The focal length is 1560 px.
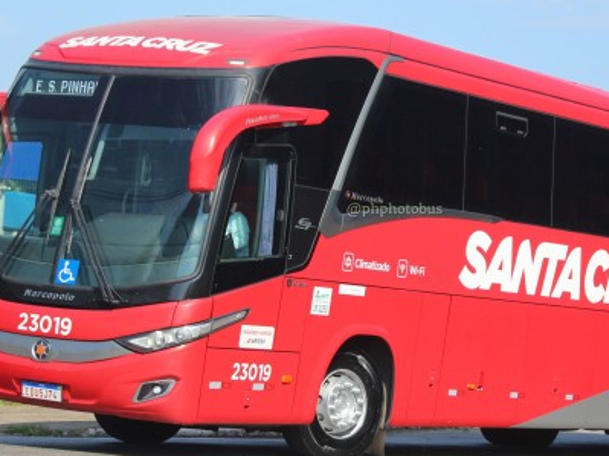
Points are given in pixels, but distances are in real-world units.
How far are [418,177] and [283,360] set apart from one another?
98.5 inches

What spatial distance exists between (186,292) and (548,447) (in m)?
9.43

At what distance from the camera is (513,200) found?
16.5 meters

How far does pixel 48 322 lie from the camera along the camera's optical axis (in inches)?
517

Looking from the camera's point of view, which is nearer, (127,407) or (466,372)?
(127,407)

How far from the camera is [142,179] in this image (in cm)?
1314

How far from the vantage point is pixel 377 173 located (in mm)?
14586

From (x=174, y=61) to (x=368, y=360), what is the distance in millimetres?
3487

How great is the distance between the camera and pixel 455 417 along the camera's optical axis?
1584 cm

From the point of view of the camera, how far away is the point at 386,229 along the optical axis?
48.4 feet

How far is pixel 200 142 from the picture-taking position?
12129 millimetres

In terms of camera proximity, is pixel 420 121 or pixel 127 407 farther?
pixel 420 121

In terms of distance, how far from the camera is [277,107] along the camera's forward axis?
43.6 ft

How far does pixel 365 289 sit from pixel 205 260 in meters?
2.12

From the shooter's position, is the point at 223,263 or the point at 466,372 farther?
the point at 466,372

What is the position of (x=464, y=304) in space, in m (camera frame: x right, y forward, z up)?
(1.64, 15.94, -0.78)

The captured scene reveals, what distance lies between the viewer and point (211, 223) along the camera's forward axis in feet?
42.7

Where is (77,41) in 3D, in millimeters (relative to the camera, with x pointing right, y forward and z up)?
(-2080, 14391, 1705)

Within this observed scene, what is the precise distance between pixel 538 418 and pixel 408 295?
295cm

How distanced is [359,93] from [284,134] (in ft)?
3.89

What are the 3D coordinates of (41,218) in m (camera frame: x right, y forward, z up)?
(-2.23, 13.43, 0.08)
